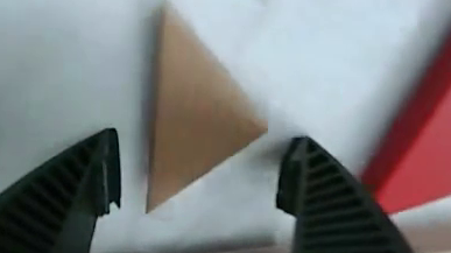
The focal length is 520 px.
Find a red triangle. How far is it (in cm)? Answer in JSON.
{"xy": [446, 145], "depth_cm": 11.6}
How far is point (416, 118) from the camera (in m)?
0.117
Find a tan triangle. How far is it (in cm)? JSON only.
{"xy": [205, 120], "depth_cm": 12.0}
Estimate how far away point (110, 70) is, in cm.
12.0
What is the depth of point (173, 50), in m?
0.113
